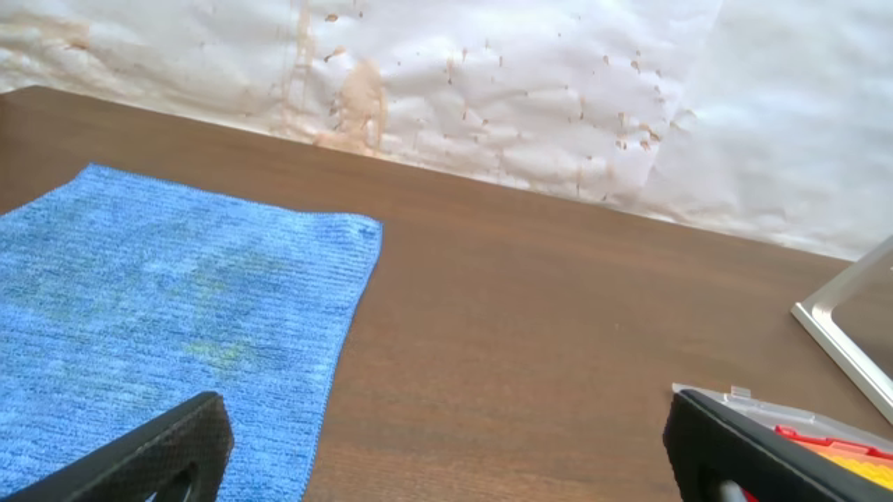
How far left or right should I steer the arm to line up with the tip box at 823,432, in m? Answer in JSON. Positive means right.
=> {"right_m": 0.28}
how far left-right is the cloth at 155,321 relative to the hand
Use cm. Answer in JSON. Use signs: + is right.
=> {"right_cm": -20}
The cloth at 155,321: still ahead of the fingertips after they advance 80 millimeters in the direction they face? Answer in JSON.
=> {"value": true}
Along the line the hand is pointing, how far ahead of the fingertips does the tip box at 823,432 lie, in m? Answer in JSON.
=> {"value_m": 0.19}
